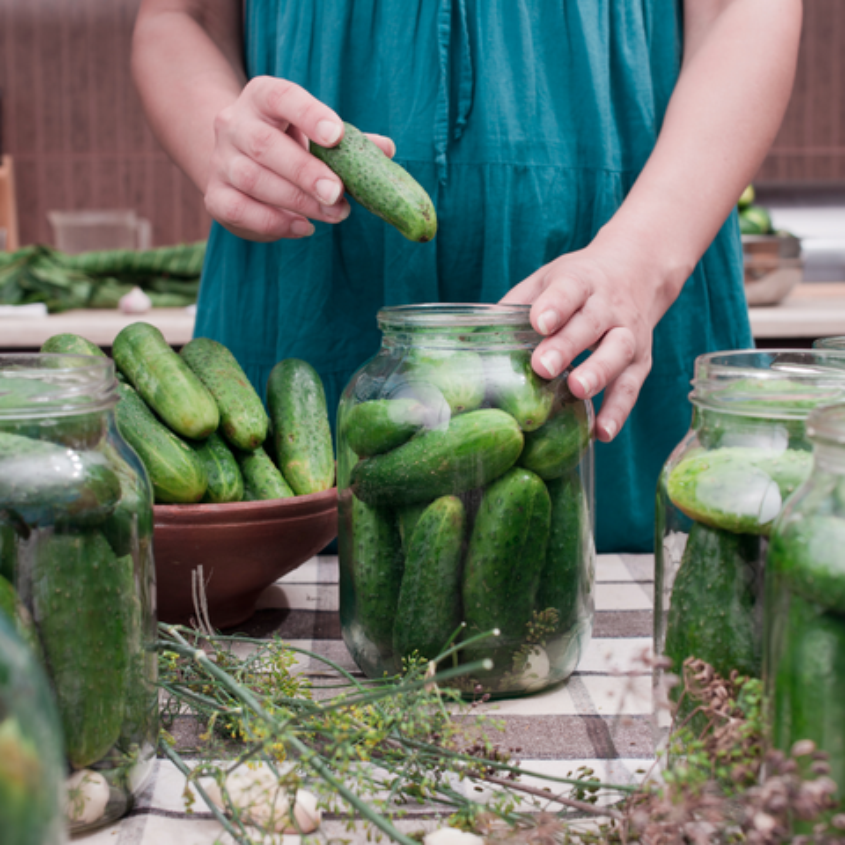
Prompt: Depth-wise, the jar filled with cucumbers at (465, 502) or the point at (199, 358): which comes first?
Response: The jar filled with cucumbers at (465, 502).

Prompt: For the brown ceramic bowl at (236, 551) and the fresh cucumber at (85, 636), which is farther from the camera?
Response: The brown ceramic bowl.

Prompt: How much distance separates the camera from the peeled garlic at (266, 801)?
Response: ~58.5 centimeters.

